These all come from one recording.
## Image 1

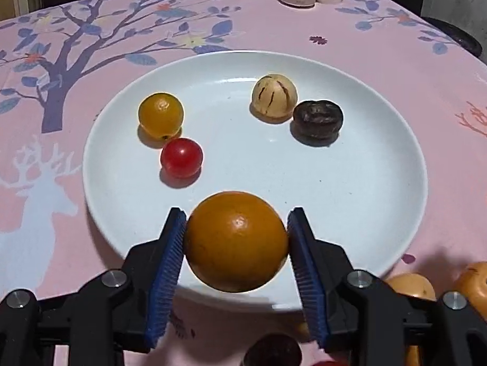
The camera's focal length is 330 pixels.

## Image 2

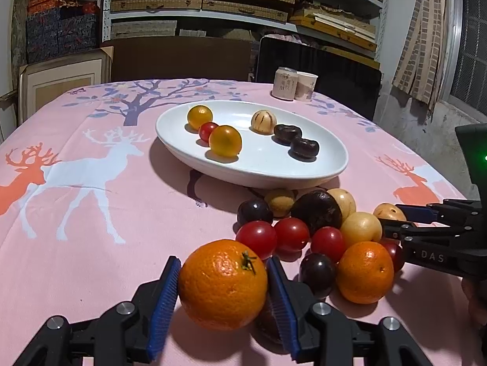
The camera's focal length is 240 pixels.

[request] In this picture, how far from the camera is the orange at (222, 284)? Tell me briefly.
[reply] Seen from the camera, the orange at (222, 284) lies at a depth of 99 mm.
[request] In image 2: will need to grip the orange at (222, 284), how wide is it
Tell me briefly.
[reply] To fit around the orange at (222, 284), the fingers should spread 42 mm.
